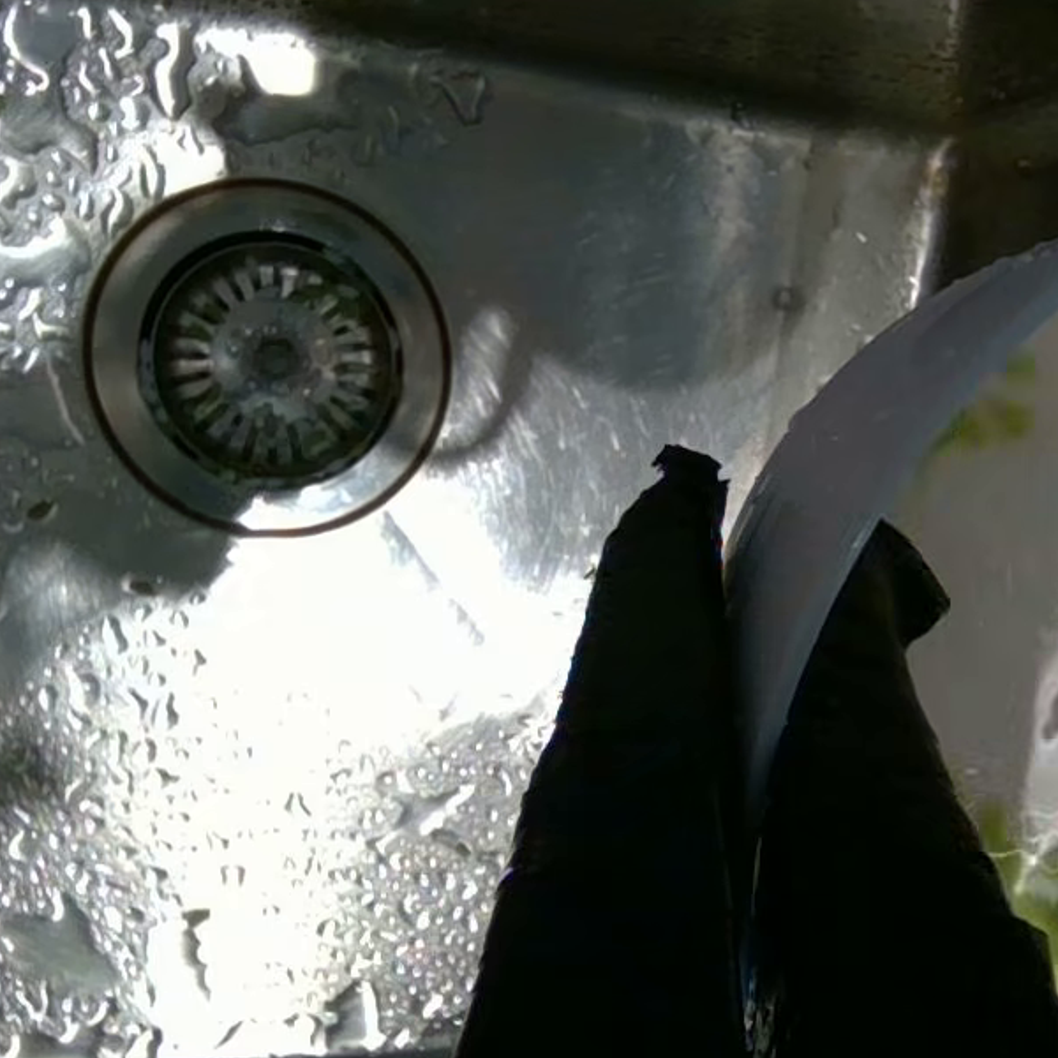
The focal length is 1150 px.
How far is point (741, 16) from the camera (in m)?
0.367
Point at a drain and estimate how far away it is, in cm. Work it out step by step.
Location: (263, 307)
Edges: (89, 357), (447, 357)
Apparent size = 447 - 89 = 358 px
True size: about 11.9 cm
Depth = focal length * true size / apparent size = 1150 * 11.9 / 358 = 38.2 cm
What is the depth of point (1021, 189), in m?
0.386
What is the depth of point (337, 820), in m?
0.440
